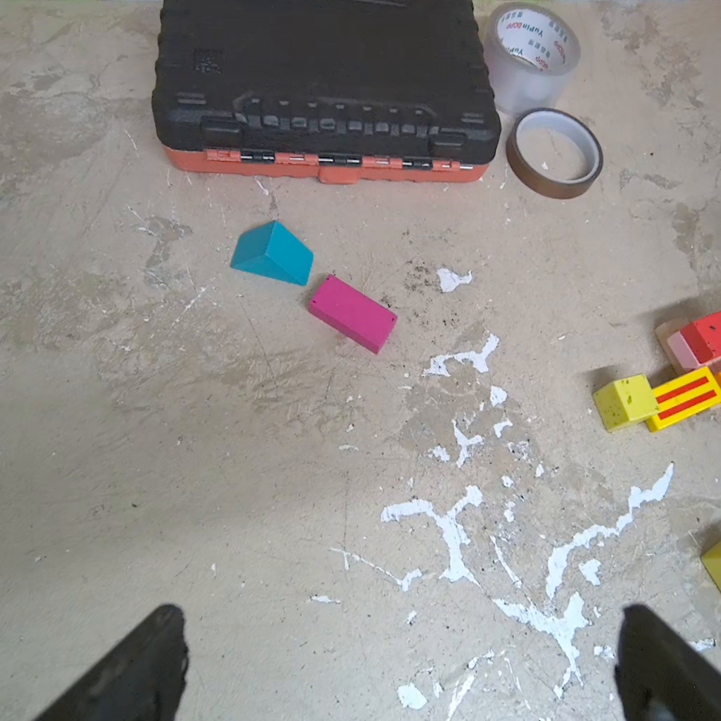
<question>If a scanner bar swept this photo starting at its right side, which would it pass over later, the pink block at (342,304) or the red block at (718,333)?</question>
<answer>the pink block</answer>
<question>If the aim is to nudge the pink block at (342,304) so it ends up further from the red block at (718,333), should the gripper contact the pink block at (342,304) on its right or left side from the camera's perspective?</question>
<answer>right</answer>
